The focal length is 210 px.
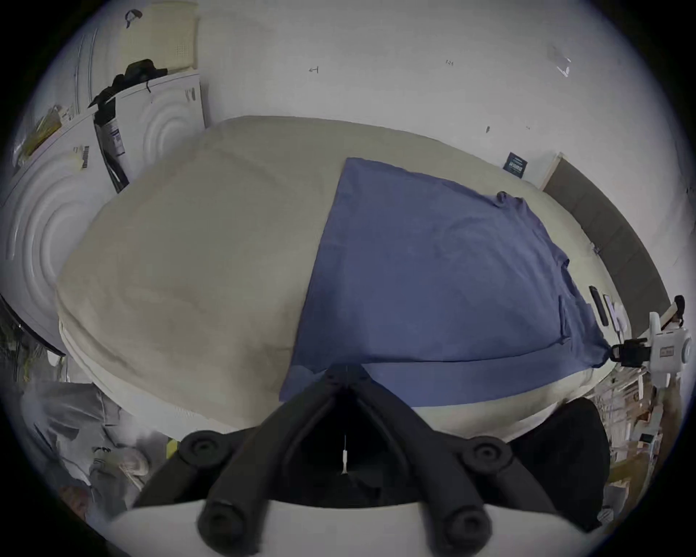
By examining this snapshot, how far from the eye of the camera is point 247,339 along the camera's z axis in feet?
0.618

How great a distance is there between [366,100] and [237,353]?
45.79 inches

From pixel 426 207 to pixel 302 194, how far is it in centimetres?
23.5

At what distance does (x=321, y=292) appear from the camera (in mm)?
232

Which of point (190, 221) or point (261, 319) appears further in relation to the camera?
point (190, 221)

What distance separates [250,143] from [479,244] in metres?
0.652

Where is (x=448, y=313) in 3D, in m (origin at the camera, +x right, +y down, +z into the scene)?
(0.124, 0.043, 0.235)

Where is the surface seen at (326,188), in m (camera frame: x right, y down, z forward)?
(-0.040, -0.168, 0.353)

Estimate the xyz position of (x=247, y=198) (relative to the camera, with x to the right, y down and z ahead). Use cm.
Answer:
(-17.5, -14.1, 31.2)

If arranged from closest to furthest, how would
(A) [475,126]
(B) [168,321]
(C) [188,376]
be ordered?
(C) [188,376], (B) [168,321], (A) [475,126]

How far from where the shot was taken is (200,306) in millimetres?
196

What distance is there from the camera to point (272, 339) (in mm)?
194

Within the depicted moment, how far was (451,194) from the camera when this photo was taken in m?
0.428

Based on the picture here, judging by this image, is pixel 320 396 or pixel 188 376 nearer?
pixel 320 396

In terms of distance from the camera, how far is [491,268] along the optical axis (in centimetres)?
29.9

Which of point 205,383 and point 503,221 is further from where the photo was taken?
point 503,221

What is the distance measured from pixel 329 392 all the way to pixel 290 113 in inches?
48.71

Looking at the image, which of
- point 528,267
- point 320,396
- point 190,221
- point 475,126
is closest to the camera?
point 320,396

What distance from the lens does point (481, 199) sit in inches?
17.43

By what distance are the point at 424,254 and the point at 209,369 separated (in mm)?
308

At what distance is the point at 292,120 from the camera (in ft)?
2.468

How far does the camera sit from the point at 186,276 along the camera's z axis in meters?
0.213

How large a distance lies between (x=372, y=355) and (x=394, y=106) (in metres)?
1.146
